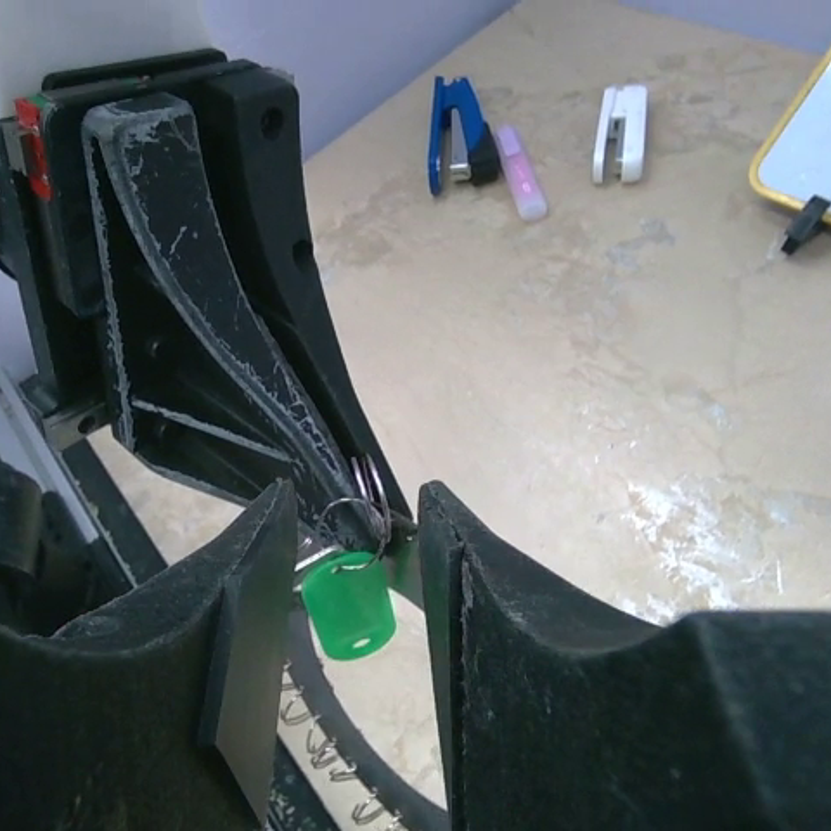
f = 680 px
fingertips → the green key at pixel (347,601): 0.042 metres
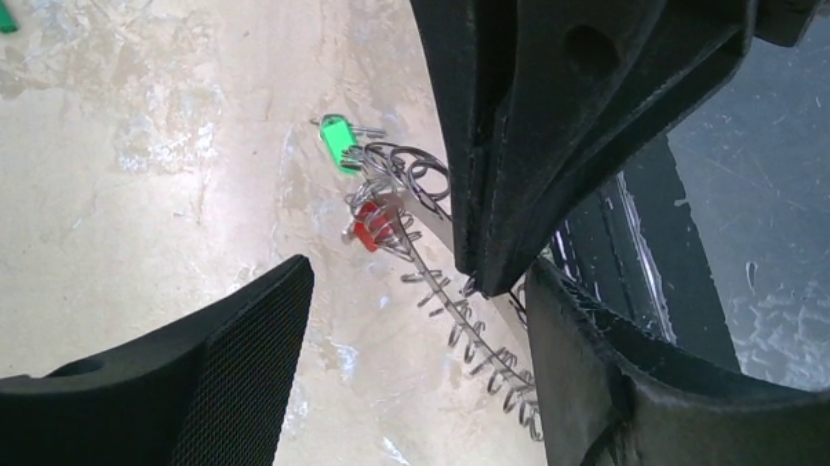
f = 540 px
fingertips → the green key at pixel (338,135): 0.296 metres
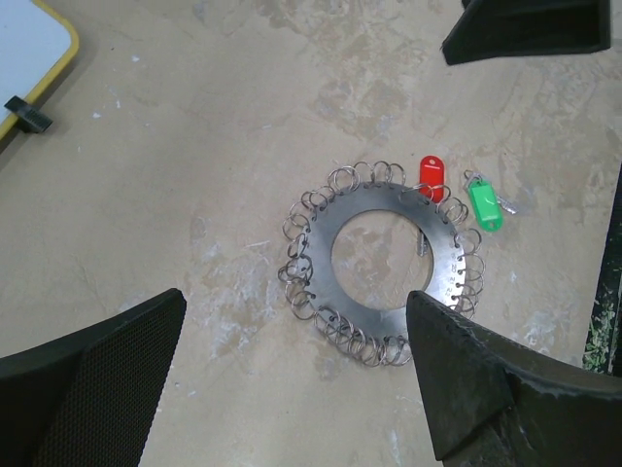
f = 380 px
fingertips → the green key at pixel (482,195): 0.255 metres
